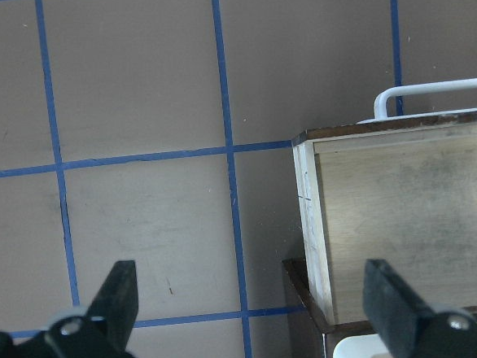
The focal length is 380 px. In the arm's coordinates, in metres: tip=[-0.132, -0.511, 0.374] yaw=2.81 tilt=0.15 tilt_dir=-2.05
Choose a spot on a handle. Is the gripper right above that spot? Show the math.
Handle: at (382, 101)
Going straight down, the gripper lands at: (232, 183)
Error right in the picture ~ 0.145 m
Error up in the picture ~ 0.092 m
Picture right, in the arm's axes = (cos(yaw), sin(yaw)) = (cos(2.81), sin(2.81)) = (-0.946, 0.326)
Picture up, in the arm's axes = (-sin(yaw), cos(yaw)) = (-0.326, -0.946)
Move = error right * picture right + error up * picture up = 0.145 * (-0.946, 0.326) + 0.092 * (-0.326, -0.946) = (-0.167, -0.040) m
Goal = tip + move = (-0.132, -0.511) + (-0.167, -0.040) = (-0.299, -0.551) m
Distance to move = sqrt((-0.167)**2 + (-0.040)**2) = 0.172 m
Lined up (within 0.02 m)? 0.172 >= 0.02, so no
